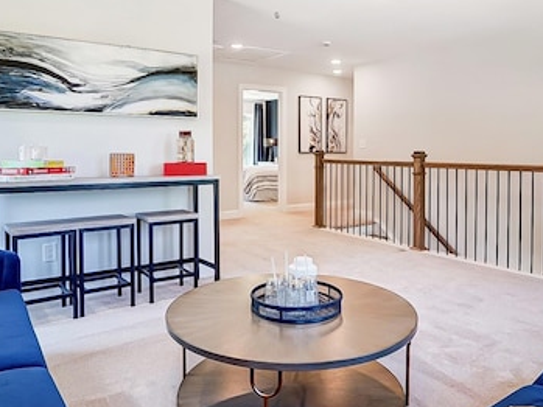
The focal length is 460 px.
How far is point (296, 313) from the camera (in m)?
1.90
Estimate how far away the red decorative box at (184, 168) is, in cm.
377.9
